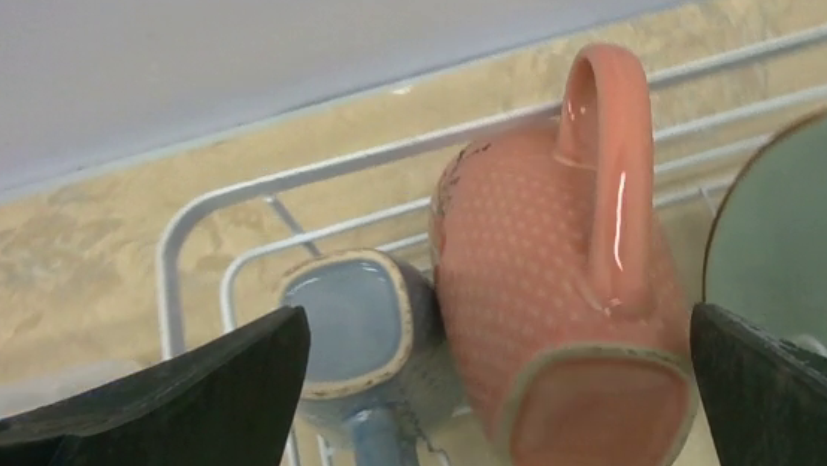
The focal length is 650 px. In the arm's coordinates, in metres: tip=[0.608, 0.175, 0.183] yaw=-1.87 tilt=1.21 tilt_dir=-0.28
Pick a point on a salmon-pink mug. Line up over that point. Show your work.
Salmon-pink mug: pixel (562, 299)
Where the gripper would land: (500, 335)
Gap right in the picture ≈ 0.016 m
Gap up in the picture ≈ 0.006 m
Picture right, in the arm's axes = (cos(yaw), sin(yaw)) = (cos(-1.87), sin(-1.87)) = (-0.295, -0.956)
Picture up, in the arm's axes = (-sin(yaw), cos(yaw)) = (0.956, -0.295)
Move = gap right × picture right + gap up × picture up = 0.016 × (-0.295, -0.956) + 0.006 × (0.956, -0.295) = (0.001, -0.017) m
New position = tip + move = (0.608, 0.175) + (0.001, -0.017) = (0.609, 0.158) m
Length of the move = √(0.001² + (-0.017)²) = 0.017 m
Lined up already (within 0.02 m)? 0.017 < 0.02, so yes
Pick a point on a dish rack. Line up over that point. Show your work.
Dish rack: pixel (765, 50)
Where the gripper would land: (500, 335)
Gap right in the picture ≈ 0.141 m
Gap up in the picture ≈ 0.177 m
Picture right, in the arm's axes = (cos(yaw), sin(yaw)) = (cos(-1.87), sin(-1.87)) = (-0.295, -0.956)
Picture up, in the arm's axes = (-sin(yaw), cos(yaw)) = (0.956, -0.295)
Move = gap right × picture right + gap up × picture up = 0.141 × (-0.295, -0.956) + 0.177 × (0.956, -0.295) = (0.128, -0.187) m
New position = tip + move = (0.608, 0.175) + (0.128, -0.187) = (0.736, -0.012) m
Length of the move = √(0.128² + (-0.187)²) = 0.227 m
Lined up already (within 0.02 m)? 0.227 ≥ 0.02, so no
